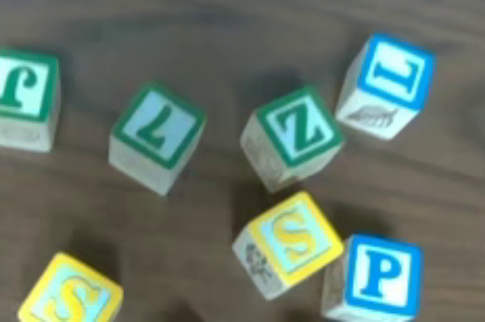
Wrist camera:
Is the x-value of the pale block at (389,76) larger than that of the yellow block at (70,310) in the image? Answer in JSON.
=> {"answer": "yes"}
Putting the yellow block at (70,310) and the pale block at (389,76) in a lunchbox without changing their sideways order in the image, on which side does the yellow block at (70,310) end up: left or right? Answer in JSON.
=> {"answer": "left"}
